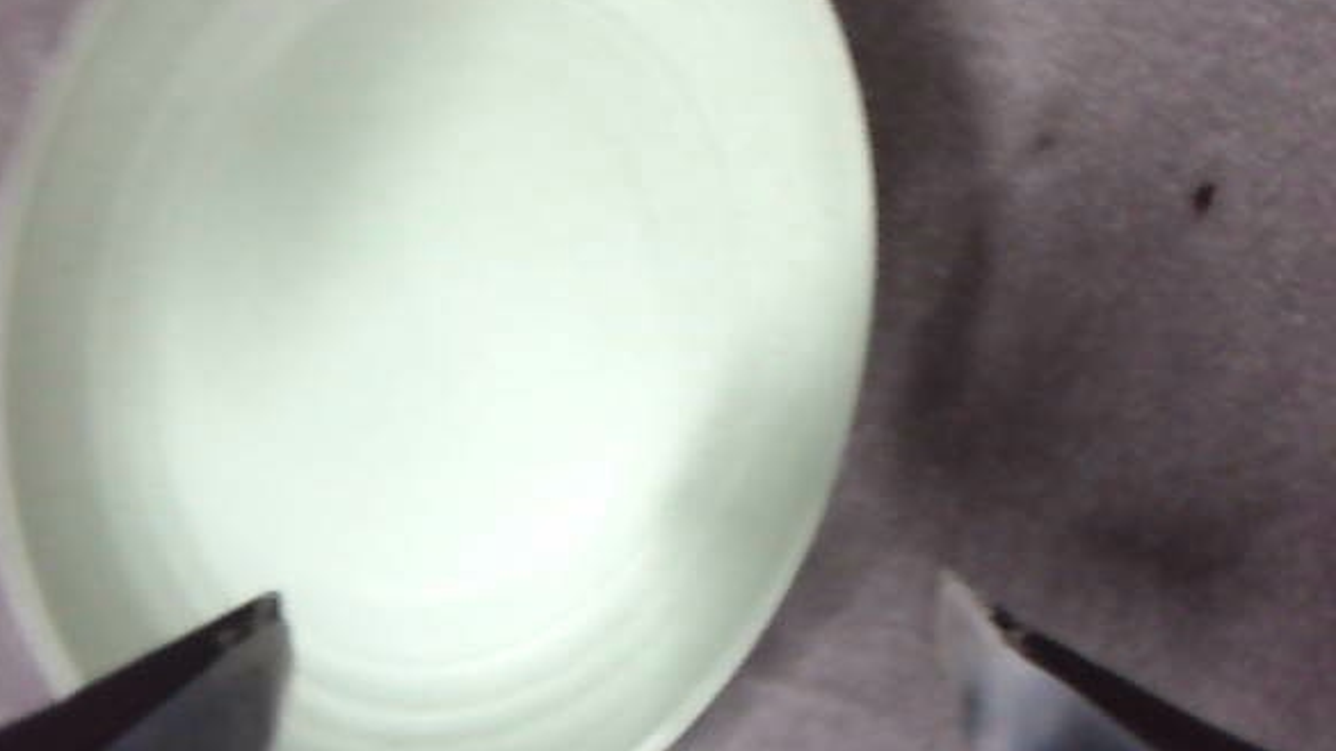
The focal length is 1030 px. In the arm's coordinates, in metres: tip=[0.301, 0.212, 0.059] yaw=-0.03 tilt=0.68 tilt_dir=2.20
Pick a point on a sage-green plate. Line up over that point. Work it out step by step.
Sage-green plate: pixel (435, 270)
Going straight down, the gripper lands at: (704, 613)
Gap right in the image ≈ -0.061 m
Gap up in the image ≈ 0.065 m
Image right, in the arm's axes = (cos(yaw), sin(yaw)) = (cos(-0.03), sin(-0.03)) = (1.000, -0.030)
Image up, in the arm's axes = (-sin(yaw), cos(yaw)) = (0.030, 1.000)
Move = gap right × image right + gap up × image up = -0.061 × (1.000, -0.030) + 0.065 × (0.030, 1.000) = (-0.059, 0.067) m
New position = tip + move = (0.301, 0.212) + (-0.059, 0.067) = (0.242, 0.279) m
Length of the move = √((-0.059)² + 0.067²) = 0.089 m
Lined up to begin with (within 0.02 m)? 0.089 ≥ 0.02, so no
